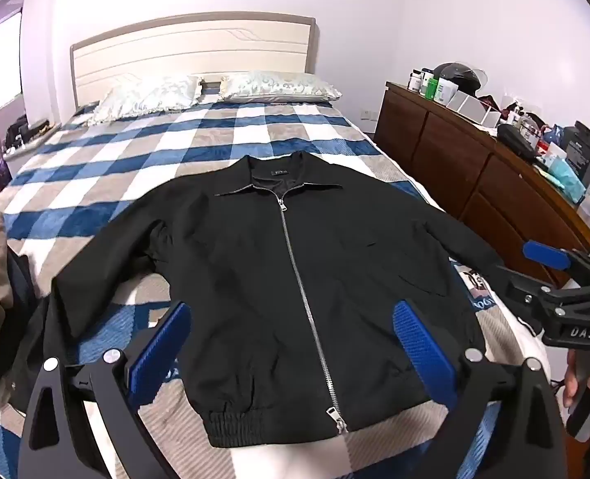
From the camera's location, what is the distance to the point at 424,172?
3.350ft

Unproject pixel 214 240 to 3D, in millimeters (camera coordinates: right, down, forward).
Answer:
(-142, 2, 432)

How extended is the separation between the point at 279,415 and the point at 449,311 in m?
0.303

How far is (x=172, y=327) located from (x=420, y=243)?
0.498 m

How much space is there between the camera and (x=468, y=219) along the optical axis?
806 millimetres

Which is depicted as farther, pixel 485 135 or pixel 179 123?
pixel 179 123

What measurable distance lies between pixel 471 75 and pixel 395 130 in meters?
0.535

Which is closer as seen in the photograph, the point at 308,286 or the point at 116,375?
the point at 116,375

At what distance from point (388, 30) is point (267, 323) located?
2.135 metres

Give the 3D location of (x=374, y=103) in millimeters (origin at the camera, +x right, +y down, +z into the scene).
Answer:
(669, -1139, 1827)

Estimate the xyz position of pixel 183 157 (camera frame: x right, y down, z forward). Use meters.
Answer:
(-0.358, -0.264, 0.730)

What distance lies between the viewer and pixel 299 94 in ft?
4.043

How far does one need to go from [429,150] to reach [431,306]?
861 millimetres

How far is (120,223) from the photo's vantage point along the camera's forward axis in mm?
392

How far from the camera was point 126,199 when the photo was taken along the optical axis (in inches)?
21.57

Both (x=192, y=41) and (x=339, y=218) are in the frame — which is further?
(x=192, y=41)

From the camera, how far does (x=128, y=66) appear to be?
1085 millimetres

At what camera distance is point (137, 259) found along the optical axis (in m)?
0.376

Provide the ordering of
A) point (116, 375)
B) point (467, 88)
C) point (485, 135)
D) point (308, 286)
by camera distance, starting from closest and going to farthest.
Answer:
point (116, 375)
point (308, 286)
point (485, 135)
point (467, 88)

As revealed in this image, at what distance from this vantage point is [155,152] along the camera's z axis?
2.469ft

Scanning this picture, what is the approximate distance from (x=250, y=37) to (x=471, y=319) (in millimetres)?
1778

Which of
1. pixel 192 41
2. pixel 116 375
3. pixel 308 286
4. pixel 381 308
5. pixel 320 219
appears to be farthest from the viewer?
pixel 192 41

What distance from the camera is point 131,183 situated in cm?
60.3
